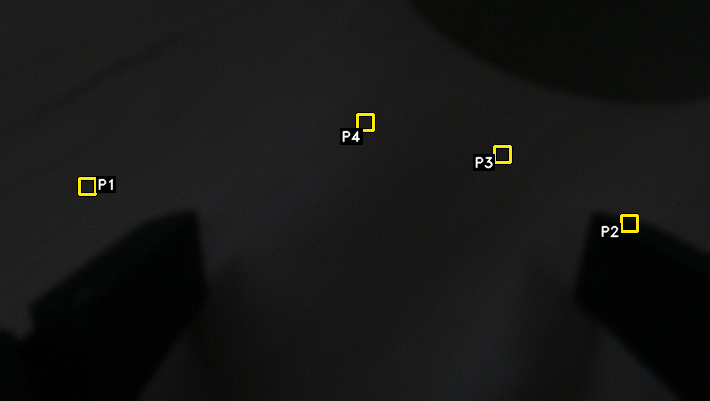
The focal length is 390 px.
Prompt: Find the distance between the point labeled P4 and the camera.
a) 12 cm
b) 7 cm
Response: a

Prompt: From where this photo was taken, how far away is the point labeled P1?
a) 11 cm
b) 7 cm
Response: a

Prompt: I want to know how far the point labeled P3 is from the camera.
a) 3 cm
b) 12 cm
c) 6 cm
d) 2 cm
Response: b

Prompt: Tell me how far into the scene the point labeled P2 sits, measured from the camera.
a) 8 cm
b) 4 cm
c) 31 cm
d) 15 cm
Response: a

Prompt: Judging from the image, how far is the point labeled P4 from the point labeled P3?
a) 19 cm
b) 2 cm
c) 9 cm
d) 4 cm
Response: d

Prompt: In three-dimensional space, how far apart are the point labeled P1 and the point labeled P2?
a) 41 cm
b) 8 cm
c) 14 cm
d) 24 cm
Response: c

